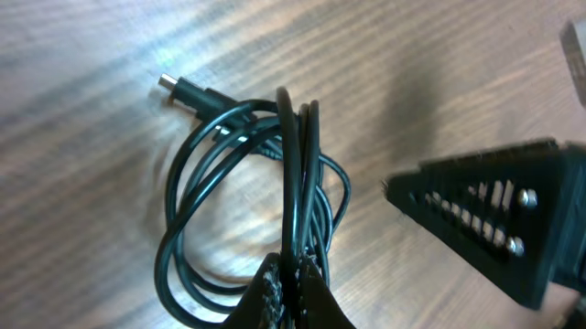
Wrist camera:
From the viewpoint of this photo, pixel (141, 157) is 0.151m away.
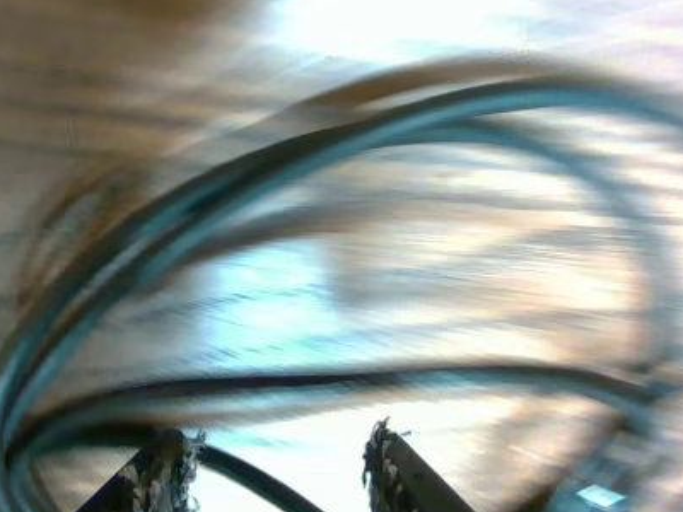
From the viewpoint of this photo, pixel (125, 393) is 0.106m away.
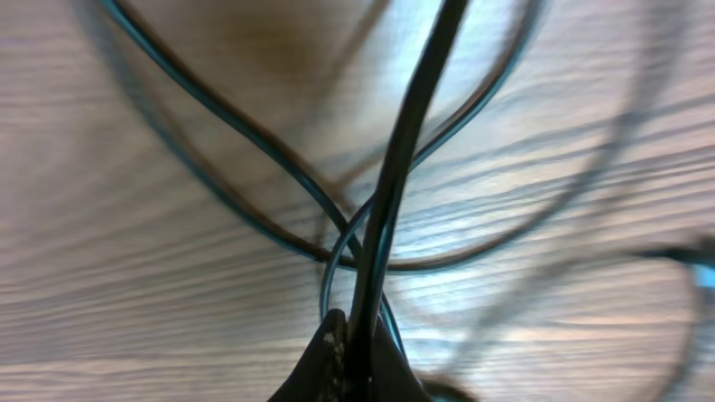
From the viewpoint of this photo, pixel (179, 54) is 0.131m away.
